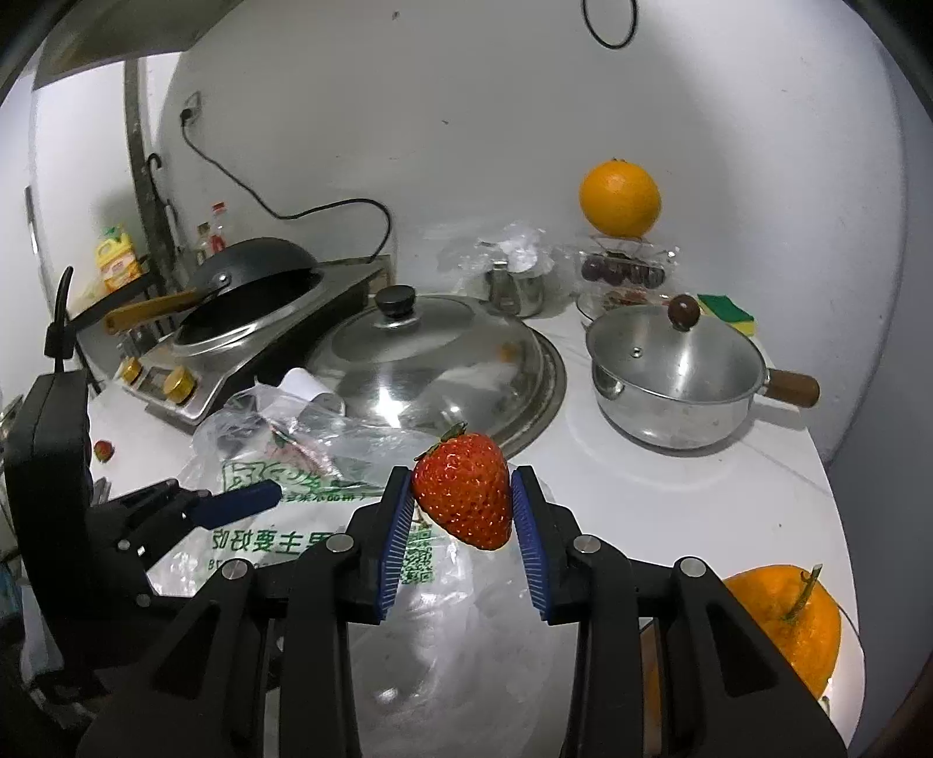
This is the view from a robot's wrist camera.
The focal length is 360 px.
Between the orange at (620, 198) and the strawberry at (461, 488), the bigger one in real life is the orange.
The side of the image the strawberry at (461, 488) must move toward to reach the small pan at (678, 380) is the right.
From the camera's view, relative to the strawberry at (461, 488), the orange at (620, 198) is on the right.
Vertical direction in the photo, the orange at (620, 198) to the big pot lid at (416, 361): down.
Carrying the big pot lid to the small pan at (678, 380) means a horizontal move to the right in the frame.
